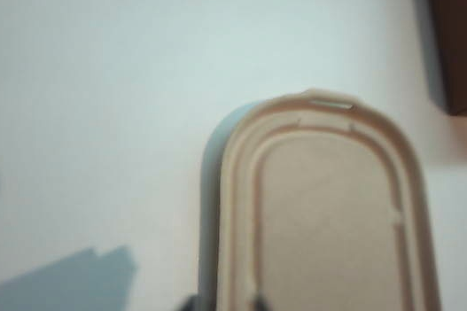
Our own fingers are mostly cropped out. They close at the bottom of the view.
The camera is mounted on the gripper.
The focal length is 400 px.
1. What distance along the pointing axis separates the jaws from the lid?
0.105 meters
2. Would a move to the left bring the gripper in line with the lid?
No
